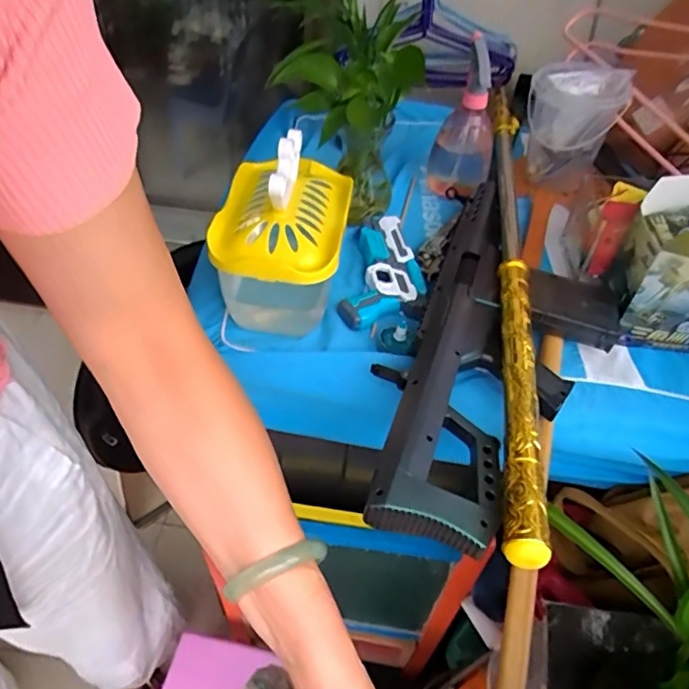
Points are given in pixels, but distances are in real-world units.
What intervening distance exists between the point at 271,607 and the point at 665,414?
0.427m

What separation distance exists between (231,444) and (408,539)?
1.334ft

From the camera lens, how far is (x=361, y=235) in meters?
0.665

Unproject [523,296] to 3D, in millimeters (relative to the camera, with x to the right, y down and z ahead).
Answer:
(167, -45, 513)

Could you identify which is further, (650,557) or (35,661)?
(35,661)

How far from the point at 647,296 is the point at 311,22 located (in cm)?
91.0

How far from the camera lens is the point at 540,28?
918 millimetres

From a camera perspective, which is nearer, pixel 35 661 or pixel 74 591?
pixel 74 591

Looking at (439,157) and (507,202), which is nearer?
(507,202)

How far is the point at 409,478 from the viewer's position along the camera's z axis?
0.396 metres

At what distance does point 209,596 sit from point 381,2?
120.2cm

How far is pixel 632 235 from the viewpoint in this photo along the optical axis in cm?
56.5

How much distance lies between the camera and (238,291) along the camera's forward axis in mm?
559

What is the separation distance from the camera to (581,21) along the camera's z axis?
878mm

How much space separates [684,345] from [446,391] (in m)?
0.300

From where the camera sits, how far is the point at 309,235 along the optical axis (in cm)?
50.9

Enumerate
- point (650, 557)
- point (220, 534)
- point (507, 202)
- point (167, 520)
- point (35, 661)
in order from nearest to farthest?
point (220, 534)
point (650, 557)
point (507, 202)
point (35, 661)
point (167, 520)

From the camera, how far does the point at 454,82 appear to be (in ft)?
2.958

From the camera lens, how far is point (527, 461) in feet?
1.268

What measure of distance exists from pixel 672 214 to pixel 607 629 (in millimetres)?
391

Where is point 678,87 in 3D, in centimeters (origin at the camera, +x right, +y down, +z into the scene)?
(45.4, -35.0, 74.7)

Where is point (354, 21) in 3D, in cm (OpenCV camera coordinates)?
(1.3, -43.5, 74.1)

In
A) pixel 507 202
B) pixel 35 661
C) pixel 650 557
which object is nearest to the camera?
pixel 650 557
